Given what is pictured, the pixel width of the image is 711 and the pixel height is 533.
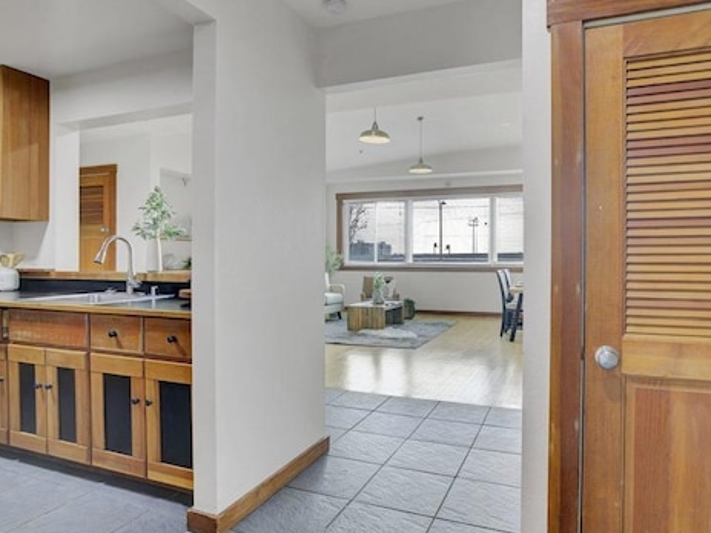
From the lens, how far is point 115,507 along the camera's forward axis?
2253 millimetres

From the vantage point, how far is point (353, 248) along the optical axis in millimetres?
9792

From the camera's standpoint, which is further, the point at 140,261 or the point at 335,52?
the point at 140,261

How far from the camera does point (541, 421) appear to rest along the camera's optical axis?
1392mm

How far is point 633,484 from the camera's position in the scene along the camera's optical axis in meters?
1.26

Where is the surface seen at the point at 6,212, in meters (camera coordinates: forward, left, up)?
(3.31, 2.28, 0.35)

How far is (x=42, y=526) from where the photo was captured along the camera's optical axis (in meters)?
2.10

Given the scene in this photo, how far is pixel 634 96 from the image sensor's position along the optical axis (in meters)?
1.24

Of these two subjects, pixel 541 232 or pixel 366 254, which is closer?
pixel 541 232

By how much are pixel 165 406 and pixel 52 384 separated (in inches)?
29.6

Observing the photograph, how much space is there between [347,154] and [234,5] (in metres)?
6.04

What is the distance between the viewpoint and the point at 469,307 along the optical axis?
8705 mm

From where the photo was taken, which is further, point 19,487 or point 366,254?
point 366,254

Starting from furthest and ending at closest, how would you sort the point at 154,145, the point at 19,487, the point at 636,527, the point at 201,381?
the point at 154,145, the point at 19,487, the point at 201,381, the point at 636,527

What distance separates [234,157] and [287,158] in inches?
17.4

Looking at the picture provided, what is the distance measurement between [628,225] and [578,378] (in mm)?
442

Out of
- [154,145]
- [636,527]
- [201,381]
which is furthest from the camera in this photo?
[154,145]

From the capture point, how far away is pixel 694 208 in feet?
3.92

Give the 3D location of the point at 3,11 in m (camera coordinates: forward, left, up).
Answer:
(2.49, 1.72, 1.25)

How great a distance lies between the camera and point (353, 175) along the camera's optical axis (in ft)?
30.0

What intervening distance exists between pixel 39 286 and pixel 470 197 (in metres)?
6.93

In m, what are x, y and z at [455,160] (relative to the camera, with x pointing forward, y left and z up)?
(8.44, -1.77, 1.87)

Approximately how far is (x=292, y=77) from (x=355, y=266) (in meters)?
7.22
